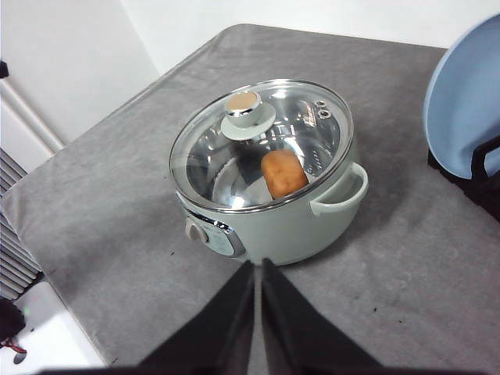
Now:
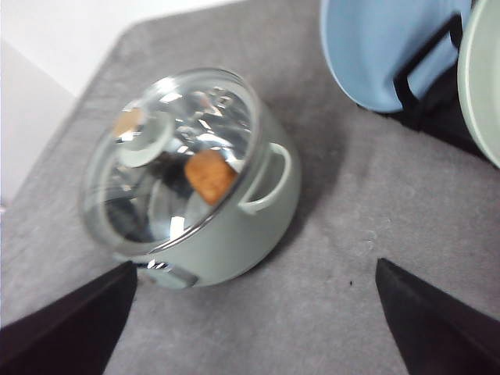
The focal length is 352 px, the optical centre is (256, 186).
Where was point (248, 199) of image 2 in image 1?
[319, 201]
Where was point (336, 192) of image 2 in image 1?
[385, 229]
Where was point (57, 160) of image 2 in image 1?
[136, 114]
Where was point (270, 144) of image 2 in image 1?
[353, 164]
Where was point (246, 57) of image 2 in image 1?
[337, 87]
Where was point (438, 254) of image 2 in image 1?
[463, 313]
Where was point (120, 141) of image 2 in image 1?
[231, 114]
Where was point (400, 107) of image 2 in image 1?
[469, 177]
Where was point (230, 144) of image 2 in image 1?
[303, 155]
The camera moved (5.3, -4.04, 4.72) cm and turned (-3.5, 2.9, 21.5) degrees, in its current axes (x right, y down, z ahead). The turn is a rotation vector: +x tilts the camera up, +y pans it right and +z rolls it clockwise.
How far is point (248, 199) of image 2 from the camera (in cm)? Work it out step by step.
In image 1: (319, 201)
Lens distortion: small
Corrected for the turn = (319, 201) rotated by (3.5, -2.9, -21.5) degrees = (298, 159)
Parallax in x = 298 − 248 = 50 px
Pixels from centre = 298 − 256 = 42 px
Depth = (focal length × move right − pixels from centre × move ahead) ÷ parallax = (352 × 5.3 − 42 × 4.72) ÷ 50 = (1865.6 − 198.24) ÷ 50 = 1667.36 ÷ 50 = 33.3 cm
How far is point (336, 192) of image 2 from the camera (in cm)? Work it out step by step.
In image 1: (385, 229)
Lens distortion: small
Corrected for the turn = (385, 229) rotated by (3.5, -2.9, -21.5) degrees = (368, 161)
Parallax in x = 368 − 336 = 32 px
Pixels from centre = 368 − 256 = 112 px
Depth = (focal length × move right − pixels from centre × move ahead) ÷ parallax = (352 × 5.3 − 112 × 4.72) ÷ 32 = (1865.6 − 528.64) ÷ 32 = 1336.96 ÷ 32 = 41.8 cm
